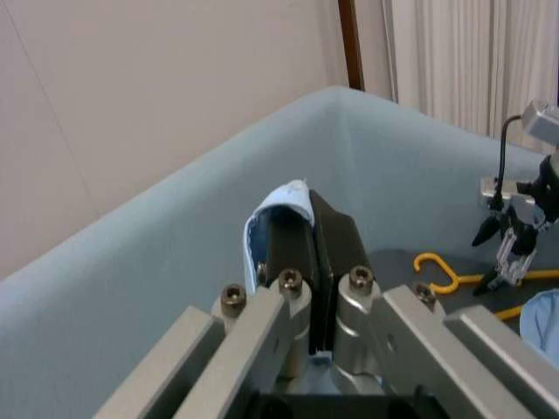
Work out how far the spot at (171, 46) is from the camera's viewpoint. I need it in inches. 23.2 in
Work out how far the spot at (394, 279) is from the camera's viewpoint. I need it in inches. 27.0 in
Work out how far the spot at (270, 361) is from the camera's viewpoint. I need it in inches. 2.9 in
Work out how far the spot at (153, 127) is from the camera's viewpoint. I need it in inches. 23.1 in
